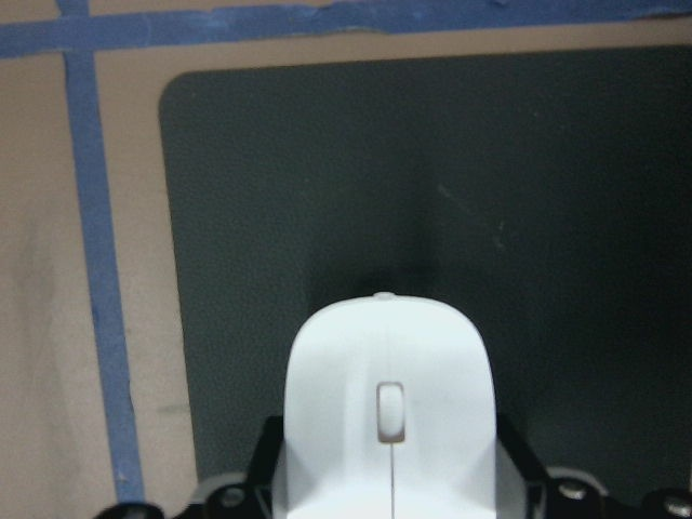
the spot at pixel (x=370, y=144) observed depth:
5.9 inches
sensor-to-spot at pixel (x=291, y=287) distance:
6.2 inches
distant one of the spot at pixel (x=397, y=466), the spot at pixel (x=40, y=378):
the spot at pixel (x=40, y=378)
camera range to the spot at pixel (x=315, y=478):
5.4 inches
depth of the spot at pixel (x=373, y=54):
5.7 inches
